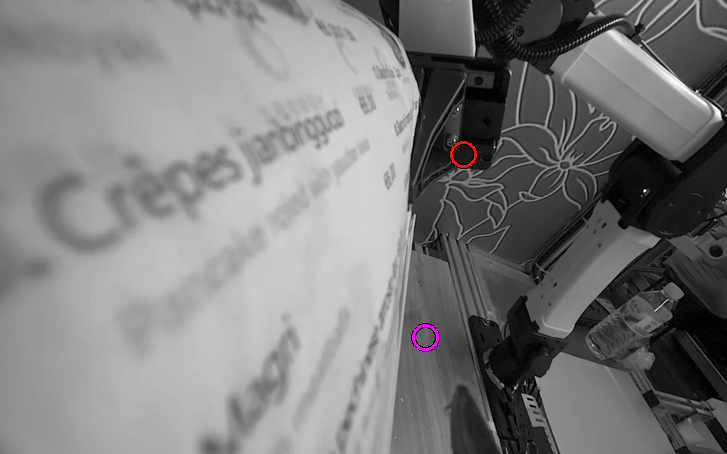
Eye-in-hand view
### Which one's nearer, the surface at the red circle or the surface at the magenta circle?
When the surface at the red circle and the surface at the magenta circle are compared by distance to the camera, the closer is the surface at the red circle.

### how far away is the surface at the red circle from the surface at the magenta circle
The surface at the magenta circle and the surface at the red circle are 39.2 cm apart.

